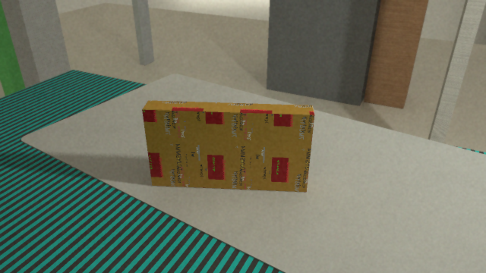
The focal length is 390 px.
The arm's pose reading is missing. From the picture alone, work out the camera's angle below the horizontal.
29°.
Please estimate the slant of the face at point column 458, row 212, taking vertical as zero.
90°.
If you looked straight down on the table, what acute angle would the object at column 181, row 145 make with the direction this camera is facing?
87°.
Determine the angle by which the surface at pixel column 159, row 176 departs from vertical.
0°.
